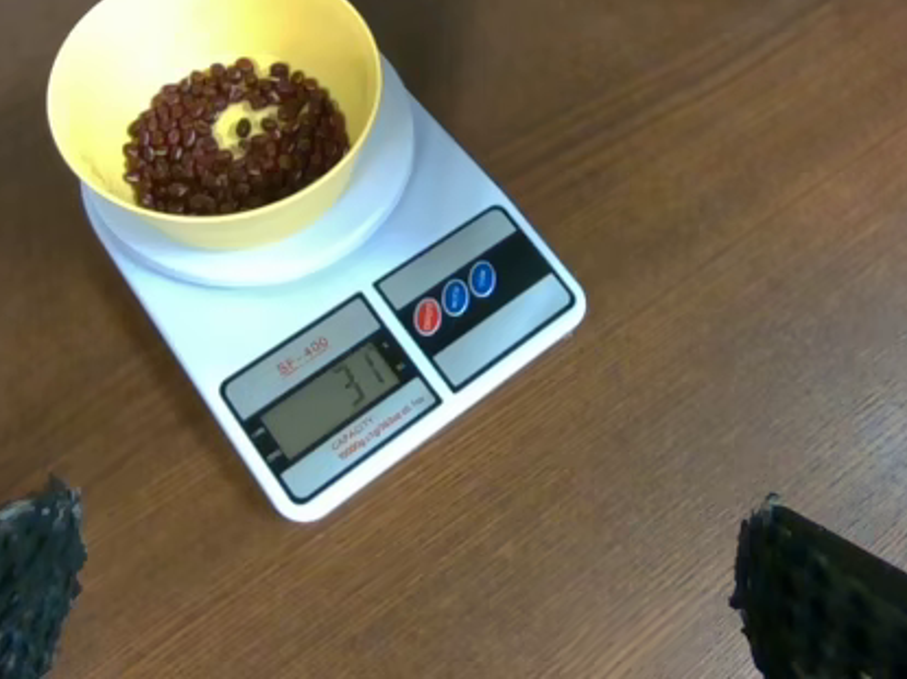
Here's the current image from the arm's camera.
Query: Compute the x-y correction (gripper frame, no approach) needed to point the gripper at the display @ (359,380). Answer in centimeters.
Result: 2.4 centimeters left, 8.4 centimeters down
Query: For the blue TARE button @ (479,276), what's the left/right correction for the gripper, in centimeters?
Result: 2.5 centimeters right
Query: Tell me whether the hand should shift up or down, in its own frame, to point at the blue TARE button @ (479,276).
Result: down
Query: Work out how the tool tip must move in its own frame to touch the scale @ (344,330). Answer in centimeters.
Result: 3.0 centimeters left, 6.9 centimeters down, 17.8 centimeters forward
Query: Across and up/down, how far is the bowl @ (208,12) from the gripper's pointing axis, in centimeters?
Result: 8.8 centimeters left, 4.6 centimeters up
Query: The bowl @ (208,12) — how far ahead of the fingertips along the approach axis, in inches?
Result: 9.5 inches
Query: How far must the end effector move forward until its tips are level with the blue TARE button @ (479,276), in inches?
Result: 7.9 inches
